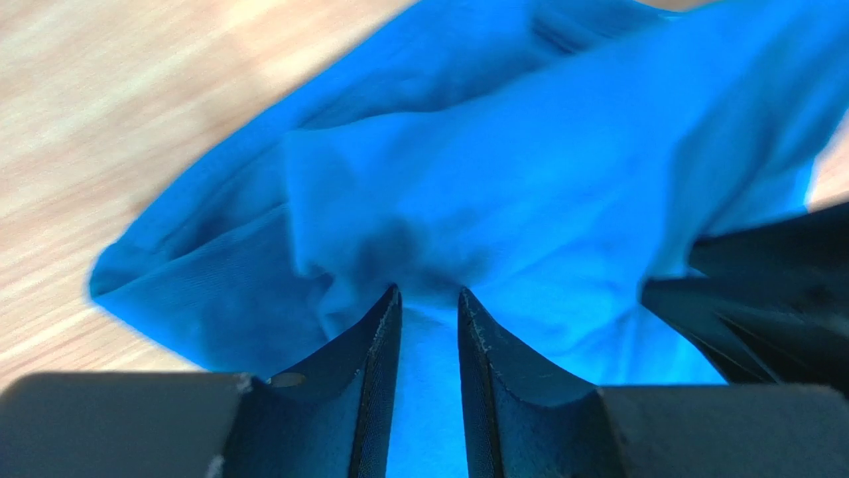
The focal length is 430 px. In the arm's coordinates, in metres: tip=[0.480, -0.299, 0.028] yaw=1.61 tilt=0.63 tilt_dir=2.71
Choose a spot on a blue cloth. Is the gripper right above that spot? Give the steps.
Blue cloth: pixel (511, 158)
Spot straight below the gripper: (425, 294)
Offset right in the picture ~ 0.029 m
Offset up in the picture ~ 0.047 m
Picture right, in the arm's axes = (cos(yaw), sin(yaw)) = (cos(1.61), sin(1.61)) = (-0.039, 0.999)
Picture up, in the arm's axes = (-sin(yaw), cos(yaw)) = (-0.999, -0.039)
Move = offset right * picture right + offset up * picture up = 0.029 * (-0.039, 0.999) + 0.047 * (-0.999, -0.039) = (-0.048, 0.027) m
Goal = tip + move = (0.480, -0.299) + (-0.048, 0.027) = (0.432, -0.272) m
Distance to move = sqrt((-0.048)**2 + 0.027**2) = 0.055 m
Lined up (within 0.02 m)? 0.055 >= 0.02, so no
